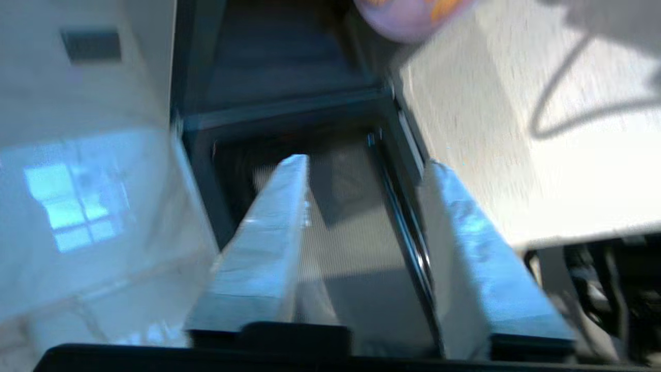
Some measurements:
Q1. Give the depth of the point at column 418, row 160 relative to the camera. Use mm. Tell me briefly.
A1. Somewhere near 424 mm.

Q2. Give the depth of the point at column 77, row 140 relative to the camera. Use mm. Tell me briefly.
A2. Somewhere near 892 mm.

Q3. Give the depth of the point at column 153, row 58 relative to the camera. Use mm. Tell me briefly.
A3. Somewhere near 723 mm.

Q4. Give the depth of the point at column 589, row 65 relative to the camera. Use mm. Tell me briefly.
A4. Somewhere near 266 mm.

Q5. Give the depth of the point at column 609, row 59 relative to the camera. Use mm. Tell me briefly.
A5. Somewhere near 255 mm.

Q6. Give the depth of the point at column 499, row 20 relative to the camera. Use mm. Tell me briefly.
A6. Somewhere near 308 mm.

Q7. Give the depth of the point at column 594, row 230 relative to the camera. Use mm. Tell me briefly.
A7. It's 296 mm away.

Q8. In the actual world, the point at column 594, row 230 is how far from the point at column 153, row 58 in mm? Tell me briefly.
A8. Close to 823 mm.

